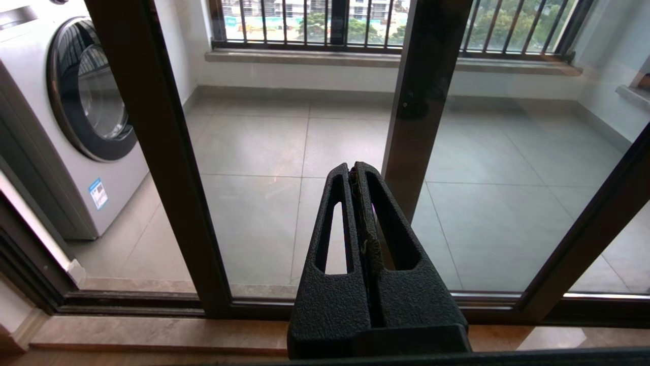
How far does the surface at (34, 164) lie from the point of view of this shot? 1024 millimeters.
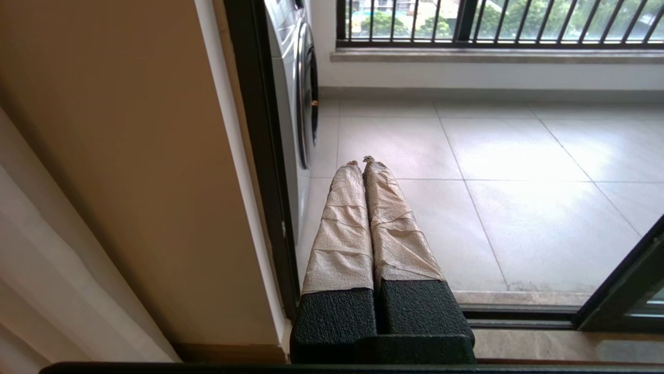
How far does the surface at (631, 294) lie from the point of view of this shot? 947 millimeters.
